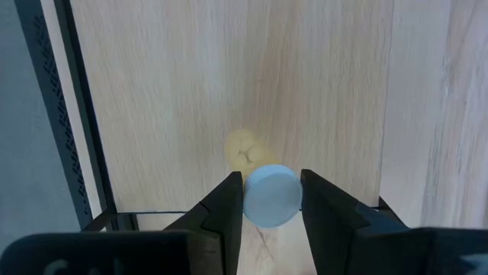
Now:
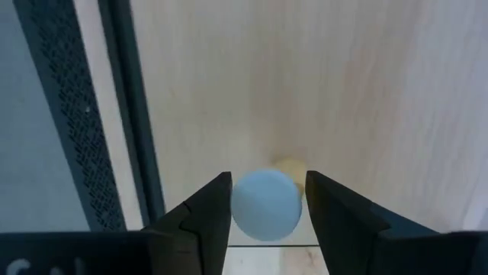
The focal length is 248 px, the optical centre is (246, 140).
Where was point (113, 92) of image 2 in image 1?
[71, 79]
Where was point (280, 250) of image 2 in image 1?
hidden
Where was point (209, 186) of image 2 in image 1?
on the gripper
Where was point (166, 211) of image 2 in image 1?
[110, 178]
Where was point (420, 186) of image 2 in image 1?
[330, 148]
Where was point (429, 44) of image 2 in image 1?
[313, 20]
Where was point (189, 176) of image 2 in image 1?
[127, 144]
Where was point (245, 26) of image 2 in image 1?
[161, 13]
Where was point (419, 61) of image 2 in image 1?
[307, 34]
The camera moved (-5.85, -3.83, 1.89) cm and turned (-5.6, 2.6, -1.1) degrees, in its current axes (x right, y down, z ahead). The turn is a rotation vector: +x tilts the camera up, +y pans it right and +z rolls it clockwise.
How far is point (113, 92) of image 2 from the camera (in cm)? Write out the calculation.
Same point in image 1: (71, 79)
Lens distortion: small
With the camera's turn undone = (71, 79) rotated by (5.6, -2.6, 1.1) degrees = (49, 46)
Shift in x = 49 - 113 = -64 px
Pixels from centre = 49 - 246 = -197 px
Depth = (focal length · move right - pixels from centre · move ahead) / shift = (248 · (-5.85) - (-197) · 1.89) / (-64) = (-1450.8 - (-372.33)) / (-64) = -1078.47 / (-64) = 16.9 cm
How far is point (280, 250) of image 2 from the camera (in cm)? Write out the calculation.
Same point in image 1: hidden, so can't triangulate
Estimated depth ≈ 22.7 cm
